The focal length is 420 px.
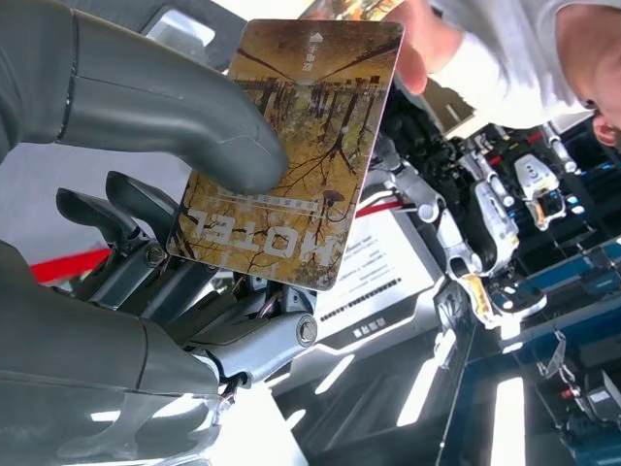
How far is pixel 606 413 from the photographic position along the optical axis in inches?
70.65

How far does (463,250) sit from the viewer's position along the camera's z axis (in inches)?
71.15

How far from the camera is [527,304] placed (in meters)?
1.948

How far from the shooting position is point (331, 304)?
668.5cm

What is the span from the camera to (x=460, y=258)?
181.8cm
